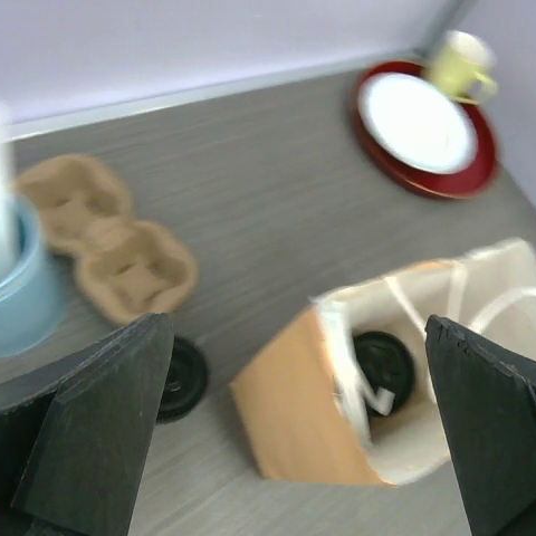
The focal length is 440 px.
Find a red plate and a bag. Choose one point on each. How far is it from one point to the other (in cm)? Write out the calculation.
Red plate: at (461, 184), depth ≈ 76.1 cm
Bag: at (300, 395), depth ≈ 31.6 cm
Difference in the image plane ≈ 36.3 cm
Depth difference = 76.1 - 31.6 = 44.5 cm
Straight-line distance = √(difference in the image plane² + depth difference²) = √(36.3² + 44.5²) = 57.4 cm
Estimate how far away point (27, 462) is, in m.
0.072
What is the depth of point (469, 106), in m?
0.835
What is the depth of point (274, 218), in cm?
61.3
